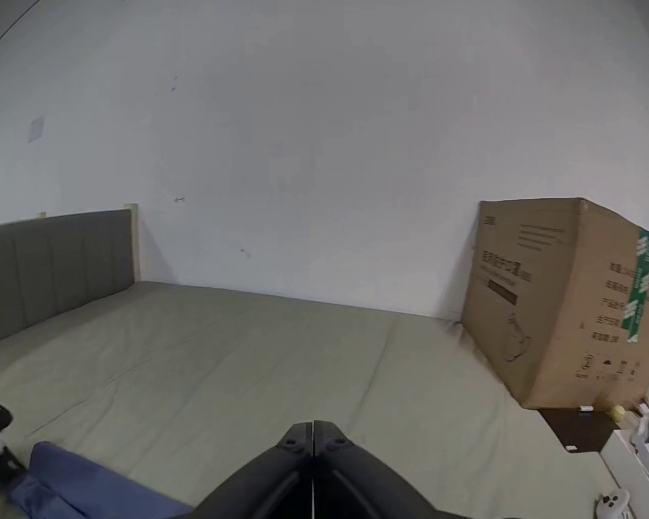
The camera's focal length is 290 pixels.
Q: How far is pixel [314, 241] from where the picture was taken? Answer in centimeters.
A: Roughly 114.9 centimeters
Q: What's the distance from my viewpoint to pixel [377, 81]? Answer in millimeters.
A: Roughly 1020 millimeters
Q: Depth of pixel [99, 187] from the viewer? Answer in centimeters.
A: Roughly 120.4 centimeters
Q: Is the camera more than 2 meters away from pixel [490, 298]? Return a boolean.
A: False
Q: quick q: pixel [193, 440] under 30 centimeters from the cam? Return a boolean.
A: False
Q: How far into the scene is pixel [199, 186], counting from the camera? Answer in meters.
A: Roughly 1.163 meters
